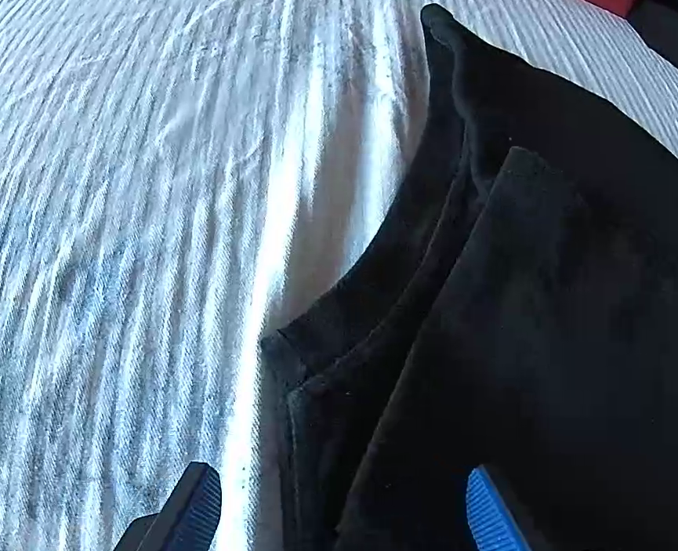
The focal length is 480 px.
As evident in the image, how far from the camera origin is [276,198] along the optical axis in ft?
0.672

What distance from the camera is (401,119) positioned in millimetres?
241

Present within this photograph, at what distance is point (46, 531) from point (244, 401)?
0.300 feet

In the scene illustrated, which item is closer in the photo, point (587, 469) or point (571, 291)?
point (587, 469)

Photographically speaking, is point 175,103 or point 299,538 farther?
point 175,103

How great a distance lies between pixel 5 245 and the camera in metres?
0.181

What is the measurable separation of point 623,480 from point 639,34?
442 mm

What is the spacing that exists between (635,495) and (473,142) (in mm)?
185

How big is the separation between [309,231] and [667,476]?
0.194m

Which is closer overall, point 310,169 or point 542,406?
point 542,406

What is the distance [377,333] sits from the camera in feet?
0.594

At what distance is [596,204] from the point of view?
0.743ft

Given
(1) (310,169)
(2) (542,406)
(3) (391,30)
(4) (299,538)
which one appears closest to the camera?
(4) (299,538)

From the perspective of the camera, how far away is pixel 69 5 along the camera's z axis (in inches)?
10.89

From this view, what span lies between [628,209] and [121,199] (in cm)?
25.7

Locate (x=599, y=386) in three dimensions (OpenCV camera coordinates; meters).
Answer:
(0.112, 0.045, 0.180)

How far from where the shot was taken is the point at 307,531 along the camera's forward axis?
0.471 feet

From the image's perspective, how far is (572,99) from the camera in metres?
0.270

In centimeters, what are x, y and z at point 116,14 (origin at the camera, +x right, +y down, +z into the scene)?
(-14.9, -18.4, 26.8)

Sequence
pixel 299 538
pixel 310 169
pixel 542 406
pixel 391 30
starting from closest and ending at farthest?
1. pixel 299 538
2. pixel 542 406
3. pixel 310 169
4. pixel 391 30

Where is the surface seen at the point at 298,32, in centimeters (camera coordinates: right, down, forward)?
(-2.5, -15.1, 26.9)

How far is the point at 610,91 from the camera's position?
0.302 meters

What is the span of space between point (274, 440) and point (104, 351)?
0.240 ft
